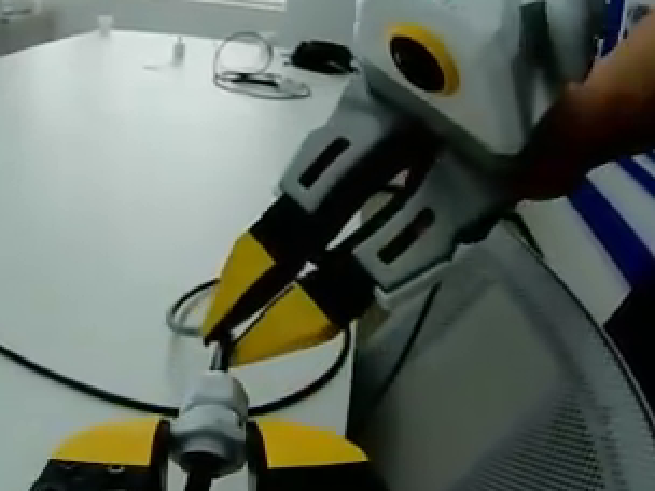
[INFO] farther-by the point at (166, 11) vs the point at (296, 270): 2016 millimeters.
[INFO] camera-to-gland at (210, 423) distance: 107 millimeters.
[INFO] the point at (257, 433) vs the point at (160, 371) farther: The point at (160, 371).
